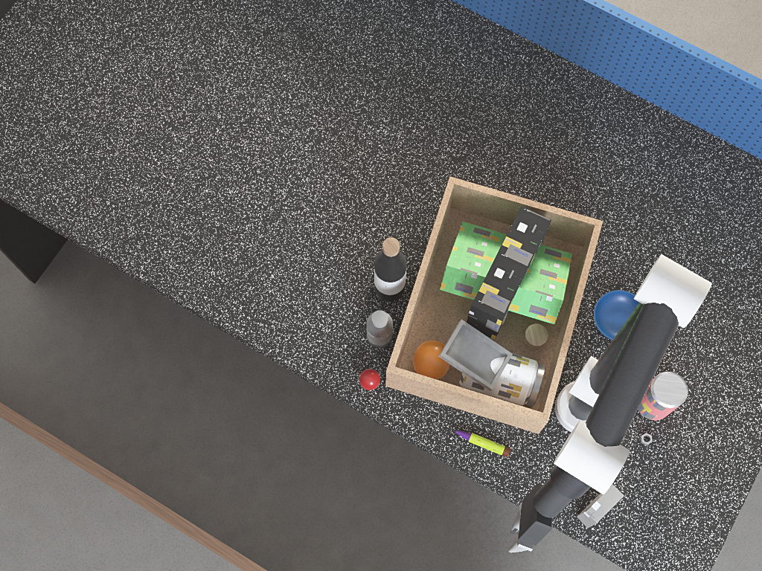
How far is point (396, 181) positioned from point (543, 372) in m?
0.500

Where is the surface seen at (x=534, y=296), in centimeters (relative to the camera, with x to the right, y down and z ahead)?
(28.0, 2.0, 196.6)

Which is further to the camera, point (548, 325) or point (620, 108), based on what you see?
point (620, 108)

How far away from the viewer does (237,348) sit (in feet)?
9.884

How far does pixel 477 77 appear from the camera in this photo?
225.5 centimetres

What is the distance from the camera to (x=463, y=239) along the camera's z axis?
2051mm

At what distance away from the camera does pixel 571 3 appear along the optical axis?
2094 millimetres

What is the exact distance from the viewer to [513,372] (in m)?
1.964

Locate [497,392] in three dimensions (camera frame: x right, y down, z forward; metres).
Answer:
(0.214, 0.197, 1.979)

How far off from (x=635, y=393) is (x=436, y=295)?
0.654 meters

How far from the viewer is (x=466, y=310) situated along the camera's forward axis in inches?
82.36

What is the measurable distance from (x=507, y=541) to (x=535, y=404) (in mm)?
933

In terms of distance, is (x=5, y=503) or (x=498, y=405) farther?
(x=5, y=503)

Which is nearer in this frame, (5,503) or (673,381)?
(673,381)

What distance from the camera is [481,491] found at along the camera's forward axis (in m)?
2.890

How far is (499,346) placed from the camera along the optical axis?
1.973m

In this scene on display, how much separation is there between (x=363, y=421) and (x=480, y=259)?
1055mm

